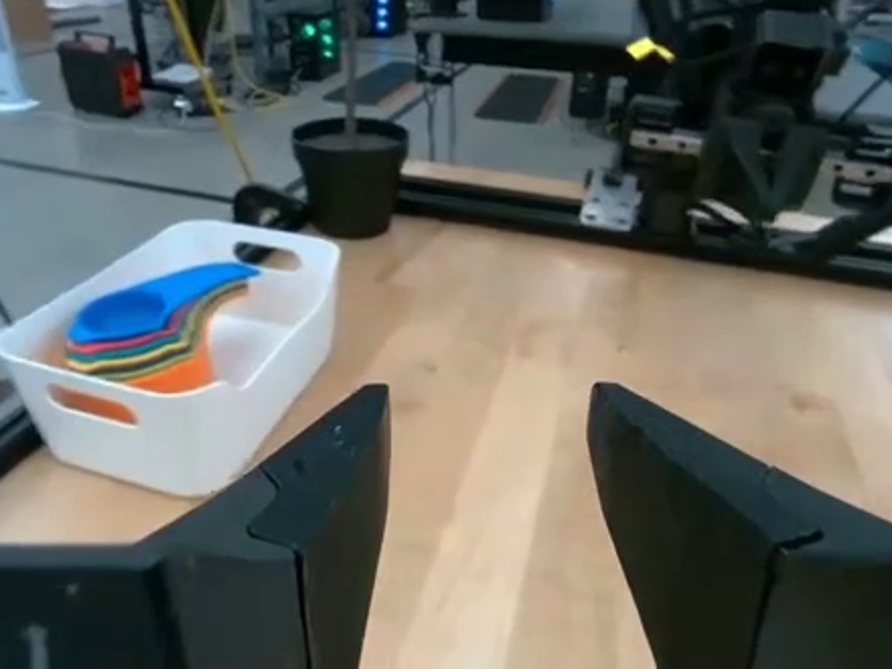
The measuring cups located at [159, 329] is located 0.321 meters from the end effector's fingertips.
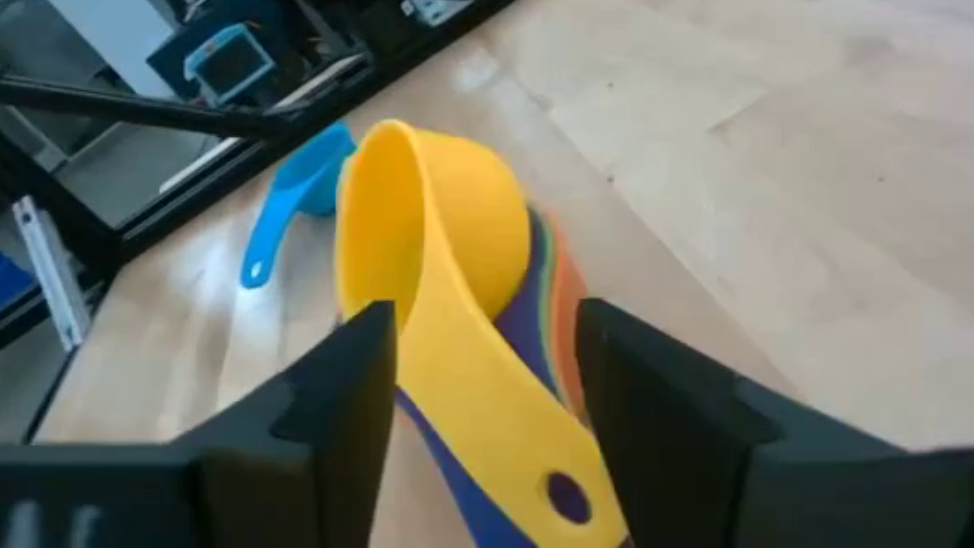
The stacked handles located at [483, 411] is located 0.026 meters from the end effector's fingertips.
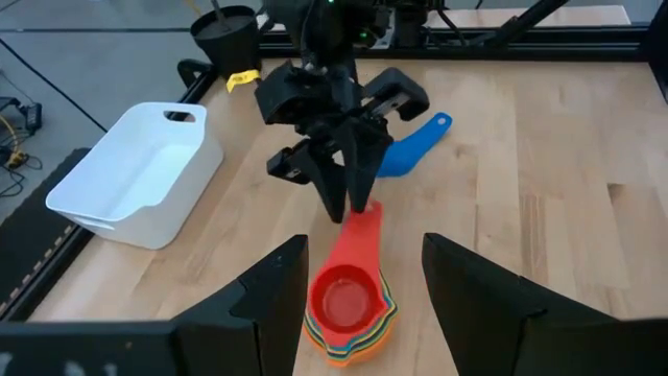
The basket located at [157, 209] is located 0.359 meters from the end effector's fingertips.
